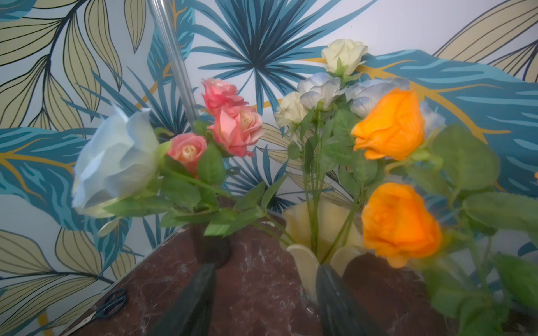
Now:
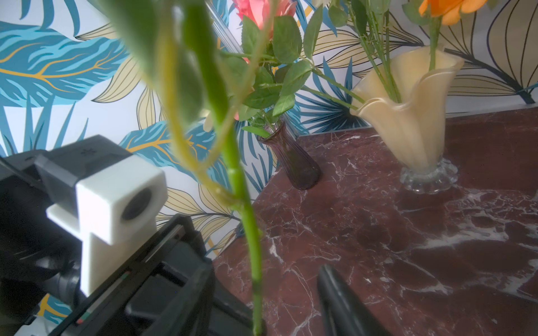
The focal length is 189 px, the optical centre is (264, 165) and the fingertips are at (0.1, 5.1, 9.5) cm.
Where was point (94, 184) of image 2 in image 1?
out of view
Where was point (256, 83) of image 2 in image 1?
[198, 203]
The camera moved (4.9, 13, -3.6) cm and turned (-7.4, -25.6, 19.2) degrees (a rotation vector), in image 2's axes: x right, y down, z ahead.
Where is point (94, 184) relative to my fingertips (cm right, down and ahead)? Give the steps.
Same point in image 1: out of view, so can't triangulate
Depth by eye: about 8.3 cm
Right of the camera = (x - centre x) * depth / focal length = (94 - 264) * 8.3 / 189 = -7.5 cm
Down from the camera = (y - centre y) * depth / focal length = (184 - 165) * 8.3 / 189 = 0.8 cm
Offset = (right, down, depth) - fingertips = (-7.5, 0.8, 8.3) - (0.1, 5.1, 9.5) = (-7.6, -4.3, -1.2) cm
If I closed now, would that point be between the fingertips? no
